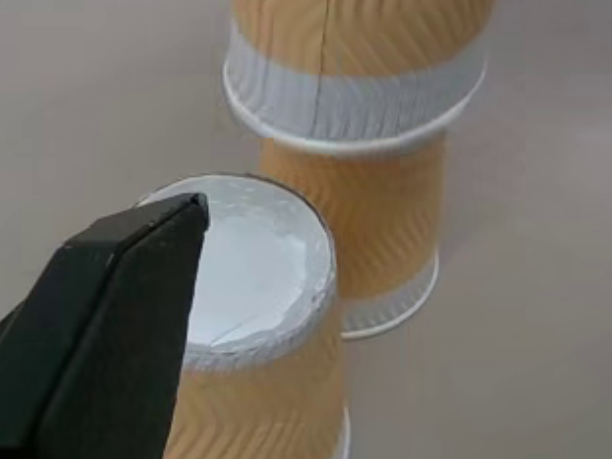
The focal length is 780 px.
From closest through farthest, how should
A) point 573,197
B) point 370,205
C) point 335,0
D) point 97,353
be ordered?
point 97,353, point 335,0, point 370,205, point 573,197

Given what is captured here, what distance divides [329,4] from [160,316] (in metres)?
0.097

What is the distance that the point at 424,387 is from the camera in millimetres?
249

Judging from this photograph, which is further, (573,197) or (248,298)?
(573,197)

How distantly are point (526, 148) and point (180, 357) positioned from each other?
25.2 centimetres

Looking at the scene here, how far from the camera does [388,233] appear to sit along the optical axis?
0.229 meters

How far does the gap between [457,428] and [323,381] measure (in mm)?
73

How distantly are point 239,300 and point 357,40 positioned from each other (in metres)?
0.062

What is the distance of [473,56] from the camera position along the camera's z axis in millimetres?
184

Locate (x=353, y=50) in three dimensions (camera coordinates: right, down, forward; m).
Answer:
(0.011, -0.040, 0.170)

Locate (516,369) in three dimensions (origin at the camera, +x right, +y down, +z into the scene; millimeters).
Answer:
(70, 46, 253)

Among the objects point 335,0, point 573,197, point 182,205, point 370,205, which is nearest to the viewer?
point 182,205

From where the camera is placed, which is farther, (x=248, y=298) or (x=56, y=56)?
(x=56, y=56)

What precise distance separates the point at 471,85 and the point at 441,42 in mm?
22

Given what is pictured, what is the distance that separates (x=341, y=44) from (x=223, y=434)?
3.52 inches

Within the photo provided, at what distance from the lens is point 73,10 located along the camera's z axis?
1.216 feet

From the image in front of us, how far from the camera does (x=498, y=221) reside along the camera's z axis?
0.294 m

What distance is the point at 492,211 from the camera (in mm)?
296

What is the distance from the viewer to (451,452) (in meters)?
0.235

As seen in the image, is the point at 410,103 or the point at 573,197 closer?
the point at 410,103

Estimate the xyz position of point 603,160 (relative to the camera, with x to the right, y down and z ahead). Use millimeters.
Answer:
(126, -29, 316)

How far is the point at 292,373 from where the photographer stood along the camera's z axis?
171 mm

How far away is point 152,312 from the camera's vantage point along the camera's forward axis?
0.282ft
